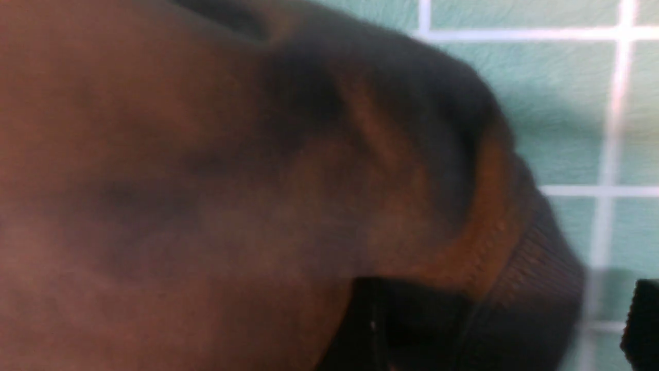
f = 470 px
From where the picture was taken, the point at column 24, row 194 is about 13.1 cm away.
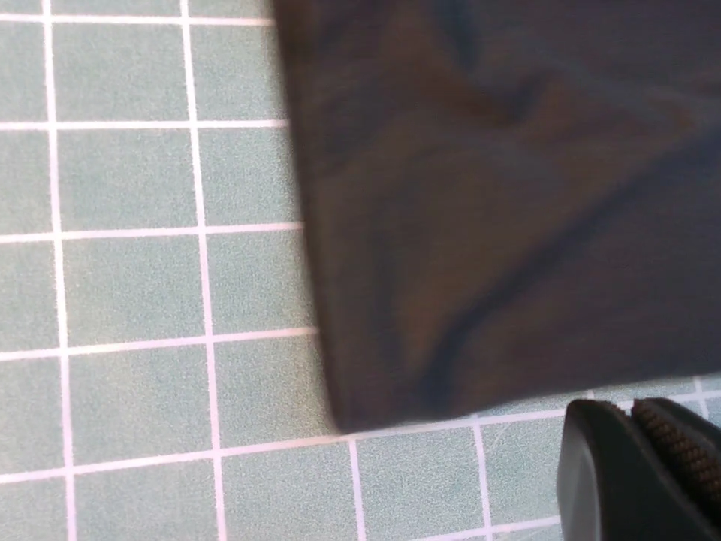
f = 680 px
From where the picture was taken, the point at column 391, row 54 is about 26.4 cm away.
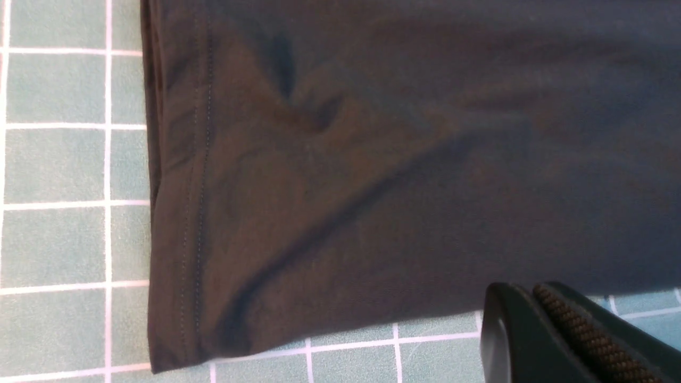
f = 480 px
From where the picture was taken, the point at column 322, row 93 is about 27.1 cm away.
